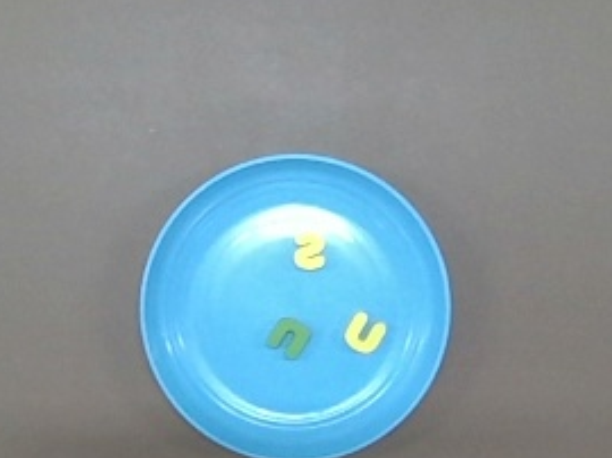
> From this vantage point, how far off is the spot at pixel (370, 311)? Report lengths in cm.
58.1 centimetres.
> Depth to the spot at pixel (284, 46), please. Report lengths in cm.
58.5 centimetres.
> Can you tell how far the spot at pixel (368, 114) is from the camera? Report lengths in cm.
58.8 centimetres.
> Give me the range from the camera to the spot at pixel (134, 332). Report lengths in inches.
22.7 inches.
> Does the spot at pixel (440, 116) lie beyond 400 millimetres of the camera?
Yes.
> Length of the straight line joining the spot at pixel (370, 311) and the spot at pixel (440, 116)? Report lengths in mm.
135 millimetres.
